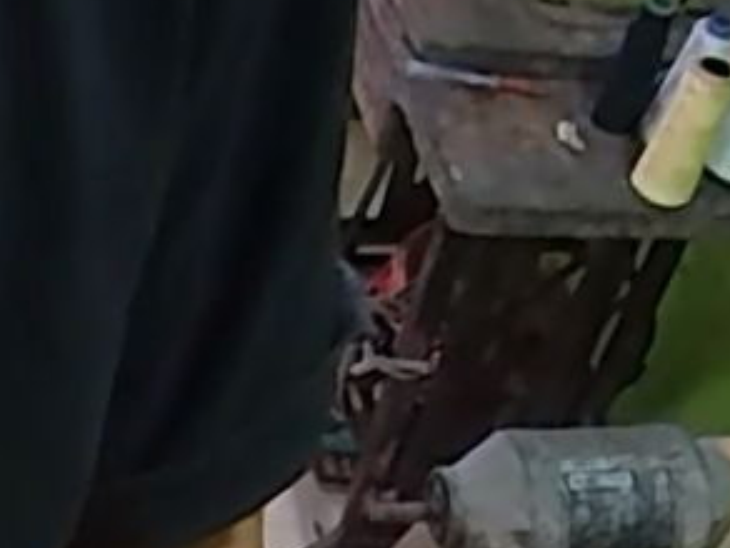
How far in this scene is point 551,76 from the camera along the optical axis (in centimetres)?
129.4

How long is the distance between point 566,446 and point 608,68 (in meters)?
0.30

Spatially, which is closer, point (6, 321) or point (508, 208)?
point (6, 321)

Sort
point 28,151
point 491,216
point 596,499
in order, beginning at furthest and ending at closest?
point 596,499 > point 491,216 > point 28,151

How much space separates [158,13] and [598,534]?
1038 mm

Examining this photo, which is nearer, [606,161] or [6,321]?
[6,321]

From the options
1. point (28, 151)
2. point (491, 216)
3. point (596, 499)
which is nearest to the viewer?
point (28, 151)

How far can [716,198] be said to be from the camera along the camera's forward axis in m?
1.17

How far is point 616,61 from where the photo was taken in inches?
49.38

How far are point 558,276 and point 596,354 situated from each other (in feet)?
0.30

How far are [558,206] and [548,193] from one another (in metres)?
0.01

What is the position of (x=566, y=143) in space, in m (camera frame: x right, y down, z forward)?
(0.156, -0.101, 1.216)

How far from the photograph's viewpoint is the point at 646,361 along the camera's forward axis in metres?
1.68

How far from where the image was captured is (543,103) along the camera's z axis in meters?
1.26

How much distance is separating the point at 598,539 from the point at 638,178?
0.28m

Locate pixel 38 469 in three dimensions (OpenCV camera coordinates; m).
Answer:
(-0.054, 0.033, 0.252)

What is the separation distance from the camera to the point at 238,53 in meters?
0.27

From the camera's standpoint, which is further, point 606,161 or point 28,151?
point 606,161

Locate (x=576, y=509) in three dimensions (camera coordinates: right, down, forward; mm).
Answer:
(165, 185, 1222)

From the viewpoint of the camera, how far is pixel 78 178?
23.3 cm

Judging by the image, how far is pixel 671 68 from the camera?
3.935 ft

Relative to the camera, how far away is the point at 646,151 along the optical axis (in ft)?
3.92

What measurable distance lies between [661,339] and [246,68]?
4.757 ft
